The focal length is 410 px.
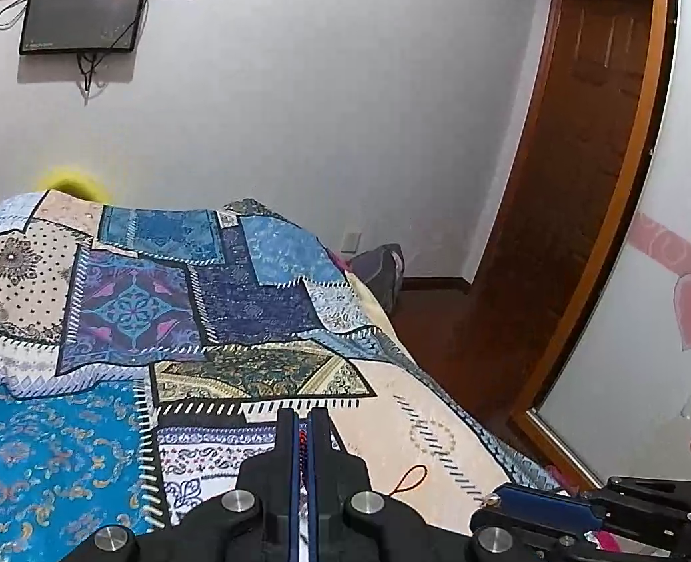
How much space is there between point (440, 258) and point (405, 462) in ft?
6.411

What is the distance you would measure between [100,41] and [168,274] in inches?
36.29

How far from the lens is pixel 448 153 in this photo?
6.246 ft

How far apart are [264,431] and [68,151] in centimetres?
128.5

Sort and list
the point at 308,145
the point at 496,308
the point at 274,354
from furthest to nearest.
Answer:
the point at 496,308 > the point at 308,145 > the point at 274,354

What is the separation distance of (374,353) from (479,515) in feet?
1.545

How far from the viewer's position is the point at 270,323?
64.4cm

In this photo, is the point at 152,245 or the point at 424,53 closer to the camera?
the point at 152,245

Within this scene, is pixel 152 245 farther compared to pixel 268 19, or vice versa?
pixel 268 19

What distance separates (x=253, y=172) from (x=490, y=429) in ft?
4.238

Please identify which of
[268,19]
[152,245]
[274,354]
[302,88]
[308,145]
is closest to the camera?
[274,354]

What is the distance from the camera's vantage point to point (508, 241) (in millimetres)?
2078

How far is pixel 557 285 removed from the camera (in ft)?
5.831

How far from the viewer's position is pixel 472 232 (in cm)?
225.8

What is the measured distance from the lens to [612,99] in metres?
1.459

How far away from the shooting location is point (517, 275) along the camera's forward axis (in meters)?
2.012

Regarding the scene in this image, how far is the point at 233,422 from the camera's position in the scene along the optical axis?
0.346 metres

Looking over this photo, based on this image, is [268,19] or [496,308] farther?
[496,308]

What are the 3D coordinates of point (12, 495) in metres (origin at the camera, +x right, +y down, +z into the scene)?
(-0.242, 0.153, 0.194)

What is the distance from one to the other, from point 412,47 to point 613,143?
3.217ft

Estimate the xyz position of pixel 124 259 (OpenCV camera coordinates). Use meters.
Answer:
(-0.364, -0.043, 0.611)

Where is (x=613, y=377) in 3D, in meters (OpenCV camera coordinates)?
(0.822, 0.268, 1.026)

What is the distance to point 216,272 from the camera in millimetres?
729
